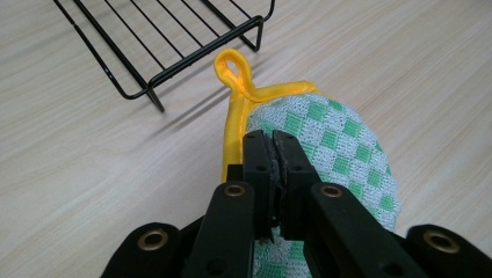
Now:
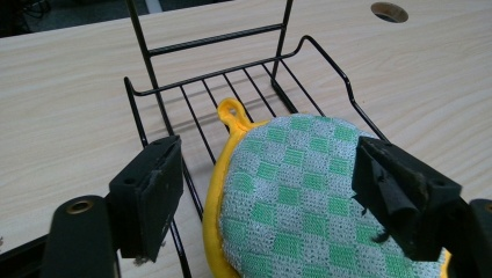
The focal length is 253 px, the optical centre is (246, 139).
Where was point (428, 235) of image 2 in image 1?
on the gripper
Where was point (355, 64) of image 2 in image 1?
out of view
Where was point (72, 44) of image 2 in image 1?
out of view
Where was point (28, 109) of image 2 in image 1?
out of view
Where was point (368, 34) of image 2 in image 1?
out of view
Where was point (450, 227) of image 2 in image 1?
on the gripper
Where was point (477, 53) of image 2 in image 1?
out of view
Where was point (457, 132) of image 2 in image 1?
out of view
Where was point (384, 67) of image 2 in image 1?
out of view
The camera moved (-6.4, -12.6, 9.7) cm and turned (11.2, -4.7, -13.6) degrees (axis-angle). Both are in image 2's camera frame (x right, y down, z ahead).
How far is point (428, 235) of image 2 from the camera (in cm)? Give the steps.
In image 1: it moves with the camera, so can't triangulate
Estimated depth ≈ 6.7 cm
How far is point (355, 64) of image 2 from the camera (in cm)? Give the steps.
In image 1: out of view, so can't triangulate
Estimated depth ≈ 26.9 cm
